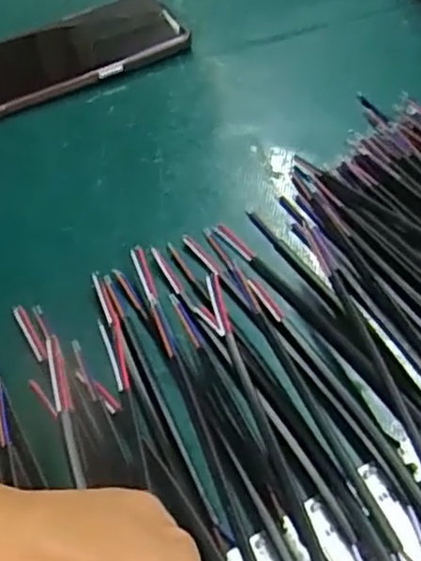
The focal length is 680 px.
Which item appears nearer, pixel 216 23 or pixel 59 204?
pixel 59 204

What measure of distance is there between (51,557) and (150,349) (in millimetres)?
140

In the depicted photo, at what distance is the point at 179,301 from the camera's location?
33.7 cm

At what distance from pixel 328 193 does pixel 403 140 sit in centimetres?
5.4

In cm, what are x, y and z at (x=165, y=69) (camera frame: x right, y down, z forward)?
(-3.1, -14.5, 45.5)

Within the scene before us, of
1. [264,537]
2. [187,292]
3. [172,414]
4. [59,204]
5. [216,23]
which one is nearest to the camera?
[264,537]

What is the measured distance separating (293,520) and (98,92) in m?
0.293

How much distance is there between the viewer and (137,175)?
39.5 centimetres

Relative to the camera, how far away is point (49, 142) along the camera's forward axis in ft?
1.357

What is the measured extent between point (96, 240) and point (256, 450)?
0.462 feet

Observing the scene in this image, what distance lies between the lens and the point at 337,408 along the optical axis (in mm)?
304

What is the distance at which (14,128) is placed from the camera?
424mm

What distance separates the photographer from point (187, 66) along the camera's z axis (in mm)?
458

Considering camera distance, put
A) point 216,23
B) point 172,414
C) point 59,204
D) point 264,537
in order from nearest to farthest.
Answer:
point 264,537
point 172,414
point 59,204
point 216,23

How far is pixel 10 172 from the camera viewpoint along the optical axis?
39.7 centimetres

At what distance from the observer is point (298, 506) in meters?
0.281

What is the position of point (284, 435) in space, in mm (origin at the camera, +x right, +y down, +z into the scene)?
(31, 65, 299)

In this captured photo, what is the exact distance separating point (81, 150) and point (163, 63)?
0.098 meters

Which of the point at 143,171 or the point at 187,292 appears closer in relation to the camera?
the point at 187,292

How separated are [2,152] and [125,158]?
0.253 feet

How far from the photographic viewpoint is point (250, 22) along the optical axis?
0.772 meters

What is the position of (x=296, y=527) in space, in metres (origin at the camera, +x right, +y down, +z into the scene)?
(0.033, 0.094, 0.278)
